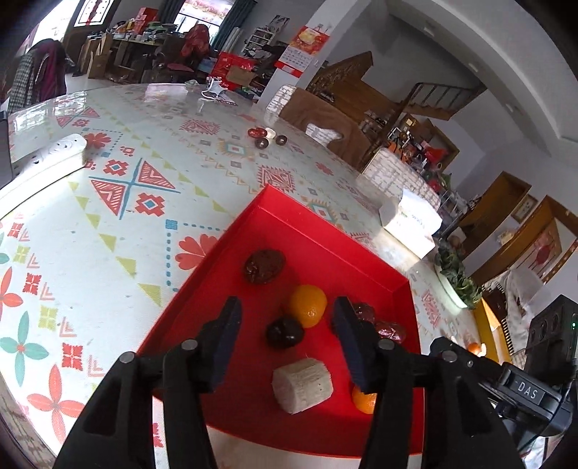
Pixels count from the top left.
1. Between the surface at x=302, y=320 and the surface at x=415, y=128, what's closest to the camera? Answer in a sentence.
Of the surface at x=302, y=320 and the surface at x=415, y=128, nearest the camera position is the surface at x=302, y=320.
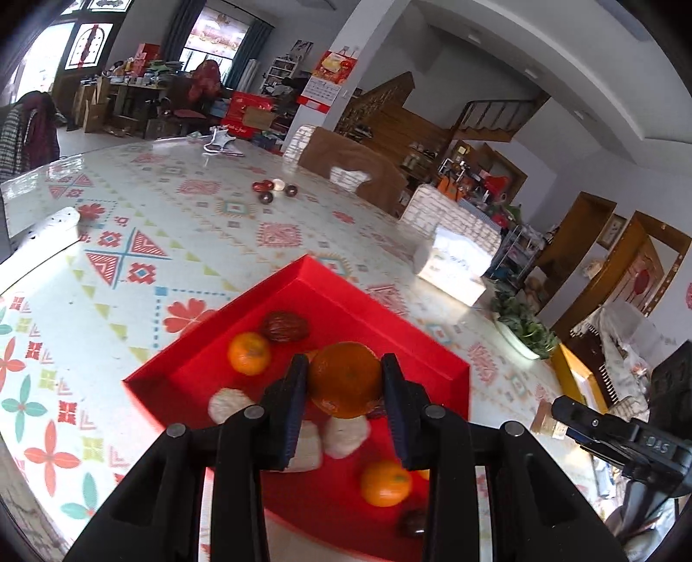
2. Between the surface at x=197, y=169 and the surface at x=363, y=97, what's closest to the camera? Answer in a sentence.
Of the surface at x=197, y=169 and the surface at x=363, y=97, nearest the camera position is the surface at x=197, y=169.
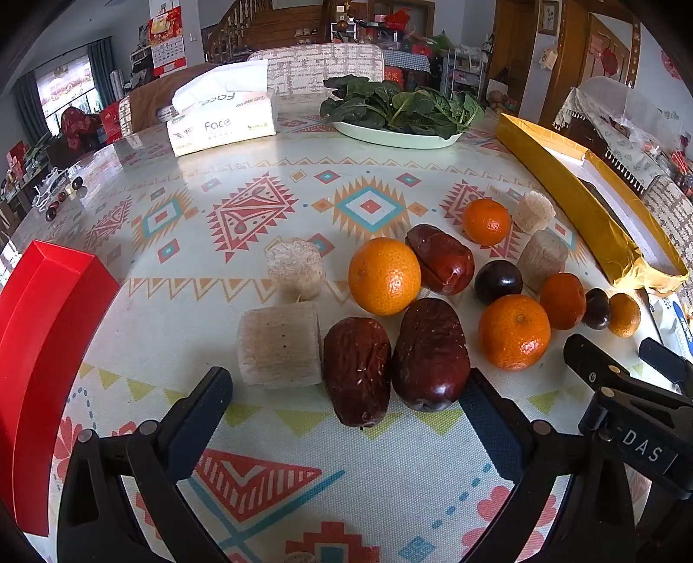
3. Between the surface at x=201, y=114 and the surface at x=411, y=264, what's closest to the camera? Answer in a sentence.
Of the surface at x=201, y=114 and the surface at x=411, y=264, nearest the camera position is the surface at x=411, y=264.
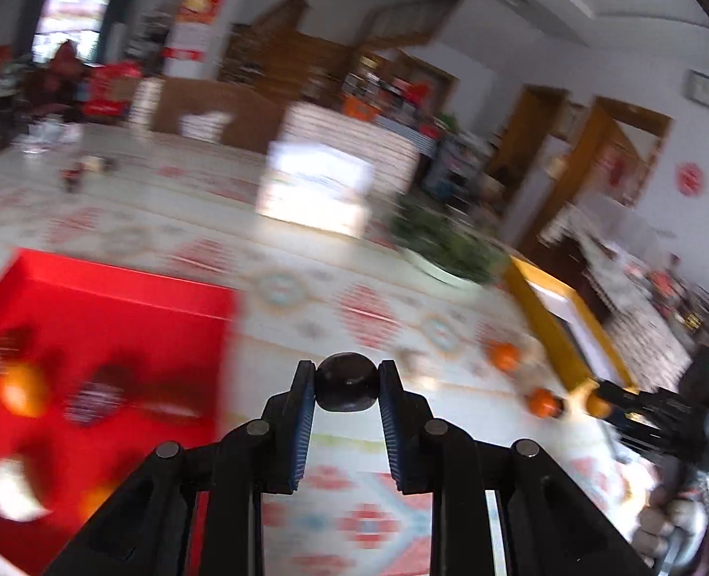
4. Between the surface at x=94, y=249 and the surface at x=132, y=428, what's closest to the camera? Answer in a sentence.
Of the surface at x=94, y=249 and the surface at x=132, y=428, nearest the camera position is the surface at x=132, y=428.
